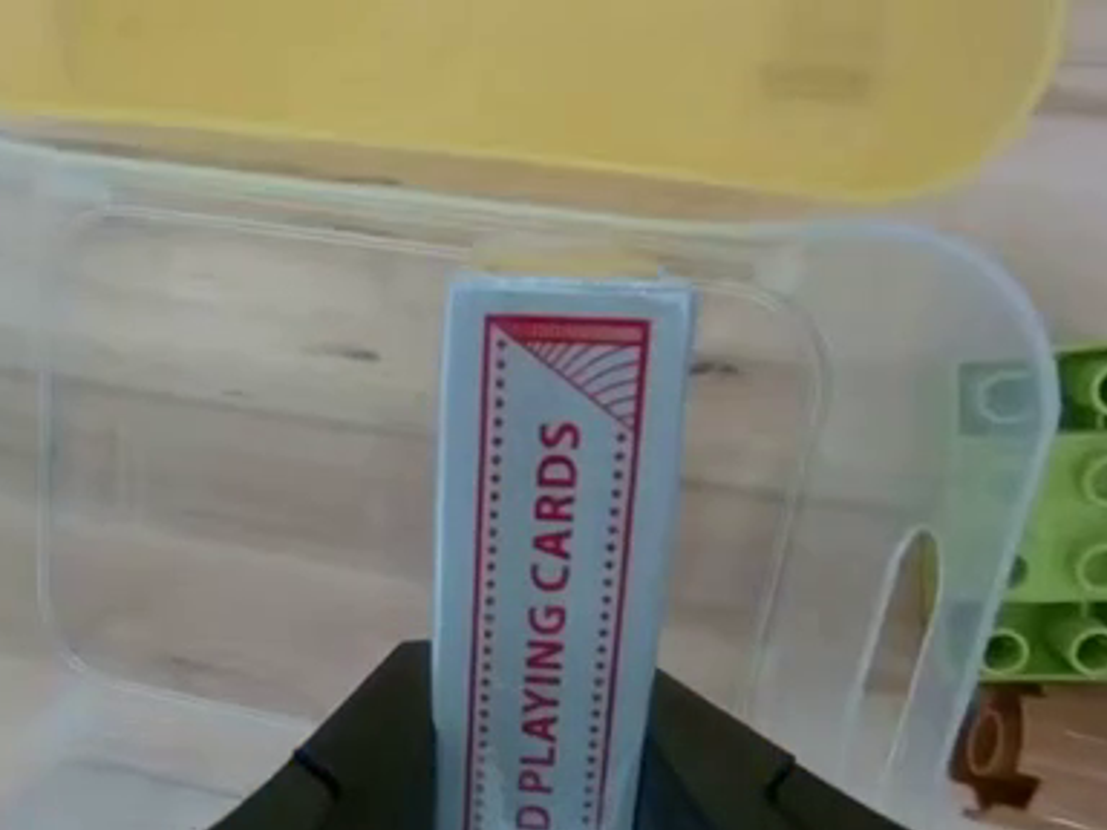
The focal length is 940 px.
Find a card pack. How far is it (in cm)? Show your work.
Location: (540, 693)
Endpoints: (435, 649), (653, 669)
Apparent size = √((653 − 435)² + (669 − 649)²) = 219 px
True size ≈ 1.8 cm
Distance from the camera = focal length × true size ÷ apparent size = 940 × 1.8 ÷ 219 = 7.7 cm
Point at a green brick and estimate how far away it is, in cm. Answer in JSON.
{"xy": [1065, 554], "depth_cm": 17.1}
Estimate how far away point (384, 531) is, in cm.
21.7
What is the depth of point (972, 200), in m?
0.176
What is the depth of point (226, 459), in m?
0.221
